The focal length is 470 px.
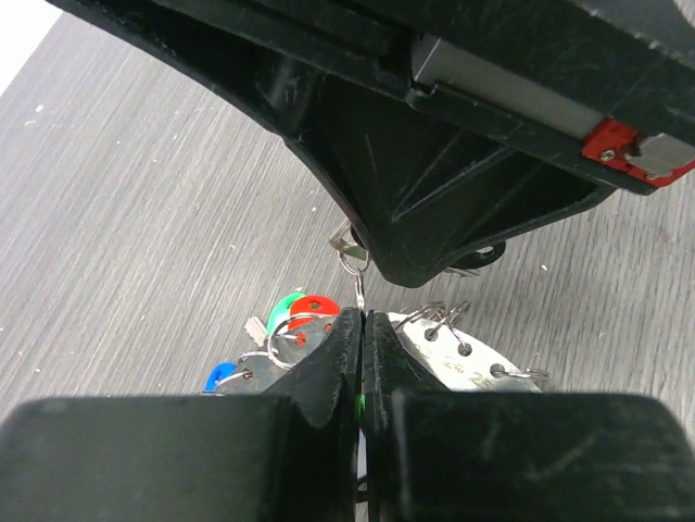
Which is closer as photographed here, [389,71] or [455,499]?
[455,499]

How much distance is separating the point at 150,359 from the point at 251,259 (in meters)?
0.075

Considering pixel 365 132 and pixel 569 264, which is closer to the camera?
pixel 365 132

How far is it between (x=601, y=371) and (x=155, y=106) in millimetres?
351

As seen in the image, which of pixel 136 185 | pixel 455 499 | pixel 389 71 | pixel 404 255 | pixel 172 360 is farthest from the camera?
pixel 136 185

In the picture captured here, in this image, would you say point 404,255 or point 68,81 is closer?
point 404,255

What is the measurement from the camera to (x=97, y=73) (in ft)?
1.438

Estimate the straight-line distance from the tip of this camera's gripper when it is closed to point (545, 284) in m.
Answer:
0.076

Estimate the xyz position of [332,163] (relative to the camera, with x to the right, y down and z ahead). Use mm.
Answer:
(-3, -21, 100)

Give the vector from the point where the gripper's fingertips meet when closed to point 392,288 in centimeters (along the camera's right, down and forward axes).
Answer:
(1.5, -0.7, 5.5)

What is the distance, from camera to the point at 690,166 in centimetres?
6.9

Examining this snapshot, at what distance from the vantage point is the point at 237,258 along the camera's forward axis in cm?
25.5

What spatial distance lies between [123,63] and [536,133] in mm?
449

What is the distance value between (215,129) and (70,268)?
0.440 ft

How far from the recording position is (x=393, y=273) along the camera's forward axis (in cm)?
14.3

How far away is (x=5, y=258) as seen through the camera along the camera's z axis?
36.5 cm

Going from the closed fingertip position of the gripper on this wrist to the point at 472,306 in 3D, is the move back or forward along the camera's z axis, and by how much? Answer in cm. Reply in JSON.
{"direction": "forward", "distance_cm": 3.5}

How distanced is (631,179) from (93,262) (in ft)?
1.047

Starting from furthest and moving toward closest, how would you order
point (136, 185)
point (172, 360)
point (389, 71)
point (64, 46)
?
point (64, 46), point (136, 185), point (172, 360), point (389, 71)

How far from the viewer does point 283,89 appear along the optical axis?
80 millimetres

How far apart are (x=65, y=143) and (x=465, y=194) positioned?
1.327 feet

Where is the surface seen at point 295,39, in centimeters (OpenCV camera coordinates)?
(-0.7, -3.1, 6.6)

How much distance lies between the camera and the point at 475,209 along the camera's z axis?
11.6 centimetres

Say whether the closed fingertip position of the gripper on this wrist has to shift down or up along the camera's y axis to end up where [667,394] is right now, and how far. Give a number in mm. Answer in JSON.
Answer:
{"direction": "down", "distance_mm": 24}

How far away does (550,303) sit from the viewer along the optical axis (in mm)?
172

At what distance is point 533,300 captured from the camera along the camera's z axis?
175mm

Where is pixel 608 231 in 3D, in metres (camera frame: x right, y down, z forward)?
(0.100, -0.011, 0.173)
